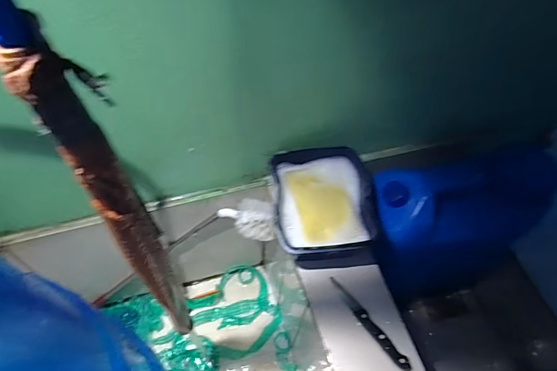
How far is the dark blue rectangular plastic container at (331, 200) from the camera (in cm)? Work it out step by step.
Opposite edges: (322, 147), (322, 269)
Actual span ≈ 21.0 cm
Apparent span = 269 − 147 = 122 px
Focal length ≈ 380 px
Distance from the camera = focal length × actual span ÷ apparent span = 380 × 21.0 ÷ 122 = 65.4 cm
